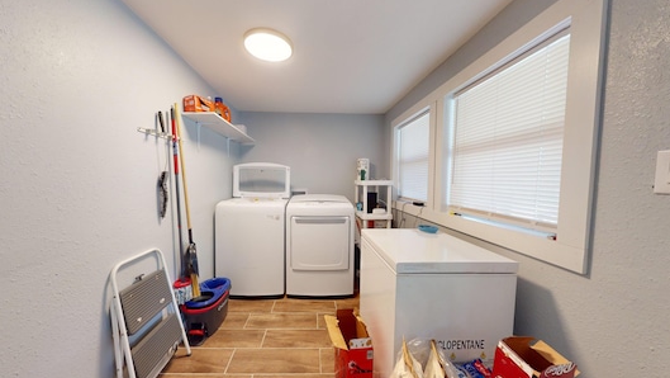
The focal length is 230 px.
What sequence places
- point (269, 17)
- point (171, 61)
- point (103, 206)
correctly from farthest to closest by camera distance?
point (171, 61) > point (269, 17) > point (103, 206)

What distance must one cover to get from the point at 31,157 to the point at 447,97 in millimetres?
2238

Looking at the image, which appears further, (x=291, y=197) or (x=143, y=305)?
(x=291, y=197)

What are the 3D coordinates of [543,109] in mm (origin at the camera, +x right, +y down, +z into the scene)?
(921, -354, 1169)

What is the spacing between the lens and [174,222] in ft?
5.19

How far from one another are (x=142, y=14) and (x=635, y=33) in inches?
81.3

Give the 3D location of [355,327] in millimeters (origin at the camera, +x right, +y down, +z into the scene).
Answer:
(99, 835, 1410)

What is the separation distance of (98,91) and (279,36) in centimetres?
99

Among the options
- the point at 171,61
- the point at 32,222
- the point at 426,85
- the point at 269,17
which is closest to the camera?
the point at 32,222

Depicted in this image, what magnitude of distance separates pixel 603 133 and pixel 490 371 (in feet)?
3.14

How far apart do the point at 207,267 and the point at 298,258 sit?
0.85 metres

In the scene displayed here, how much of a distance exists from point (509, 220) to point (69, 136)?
207 centimetres

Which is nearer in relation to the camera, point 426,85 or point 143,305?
point 143,305

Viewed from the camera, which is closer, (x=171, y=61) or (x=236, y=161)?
(x=171, y=61)

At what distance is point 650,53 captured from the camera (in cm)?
78

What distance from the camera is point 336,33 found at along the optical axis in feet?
4.73

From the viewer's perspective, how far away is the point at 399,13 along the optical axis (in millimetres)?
1292

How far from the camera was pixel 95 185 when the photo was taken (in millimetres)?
969

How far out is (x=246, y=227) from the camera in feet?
7.21

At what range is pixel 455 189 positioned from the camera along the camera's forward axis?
1.81 m

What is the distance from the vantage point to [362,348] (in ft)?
3.45

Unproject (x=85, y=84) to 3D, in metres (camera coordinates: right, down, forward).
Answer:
(-1.10, -0.46, 0.92)

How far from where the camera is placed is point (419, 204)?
2213 millimetres
